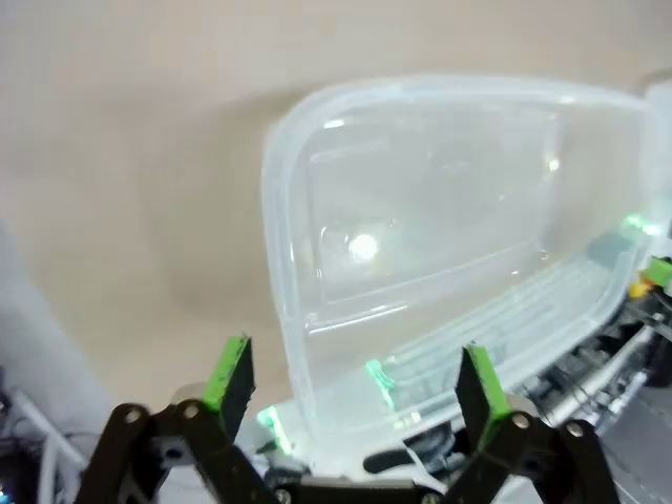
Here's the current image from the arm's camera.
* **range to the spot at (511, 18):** 24.4 cm
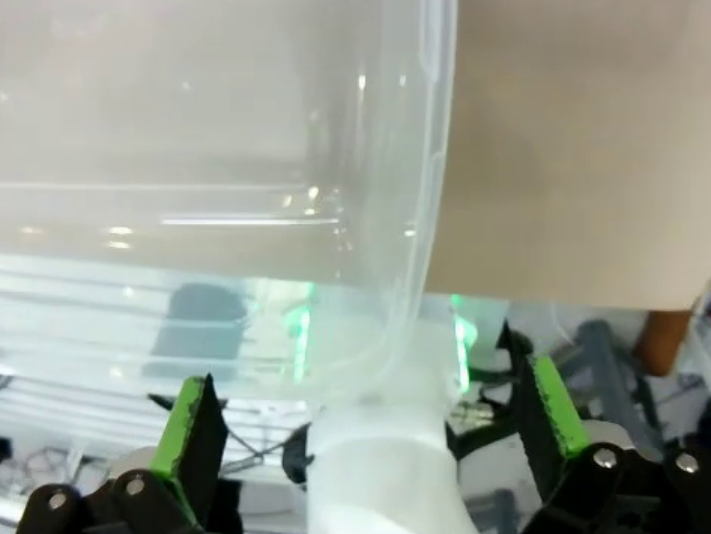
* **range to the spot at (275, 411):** 62.4 cm
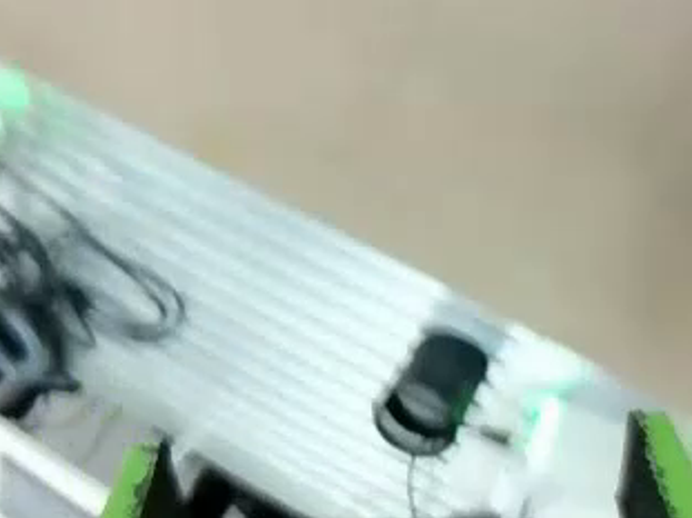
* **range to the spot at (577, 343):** 53.8 cm
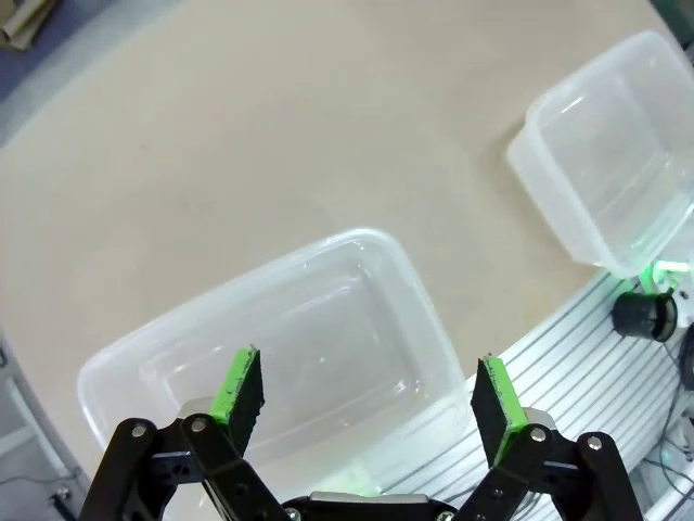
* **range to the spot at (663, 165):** 44.3 cm
